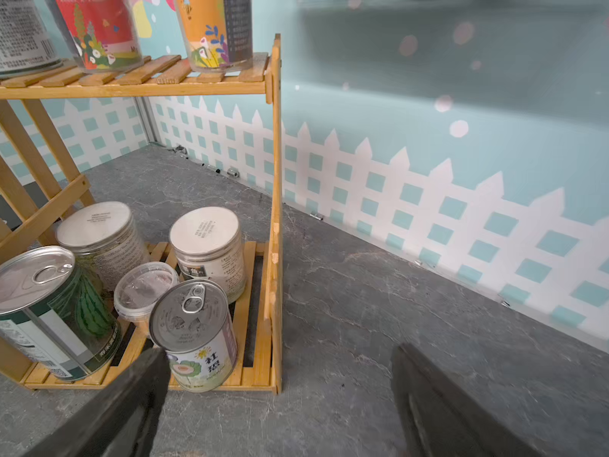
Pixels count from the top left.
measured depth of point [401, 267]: 44.2 cm.
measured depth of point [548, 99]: 30.6 cm.
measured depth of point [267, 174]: 60.1 cm.
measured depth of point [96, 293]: 26.4 cm.
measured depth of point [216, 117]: 60.1 cm.
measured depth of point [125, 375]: 7.3 cm.
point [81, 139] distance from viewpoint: 63.3 cm.
